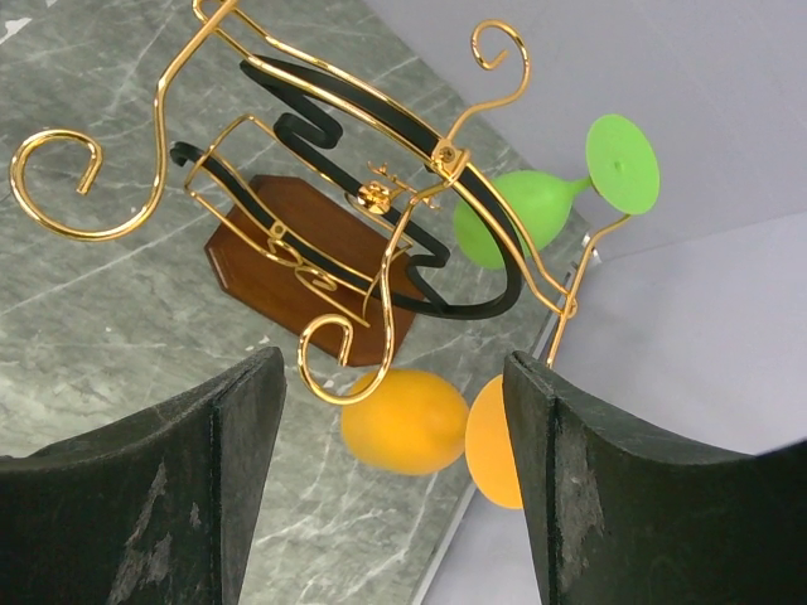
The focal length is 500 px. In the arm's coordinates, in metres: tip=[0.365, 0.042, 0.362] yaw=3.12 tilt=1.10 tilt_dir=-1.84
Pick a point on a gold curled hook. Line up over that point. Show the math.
Gold curled hook: at (27, 201)
Going straight down, the gripper lands at: (244, 371)
Gap right in the image ≈ -0.116 m
Gap up in the image ≈ 0.058 m
Image right, in the arm's axes = (cos(yaw), sin(yaw)) = (cos(3.12), sin(3.12)) = (-1.000, 0.022)
Image up, in the arm's axes = (-sin(yaw), cos(yaw)) = (-0.022, -1.000)
Move = gap right × image right + gap up × image up = -0.116 × (-1.000, 0.022) + 0.058 × (-0.022, -1.000) = (0.115, -0.061) m
Goal = tip + move = (0.365, 0.042) + (0.115, -0.061) = (0.480, -0.019) m
Distance to move = √(0.115² + (-0.061)²) = 0.130 m
Lined up before moving (within 0.02 m)? 0.130 ≥ 0.02, so no
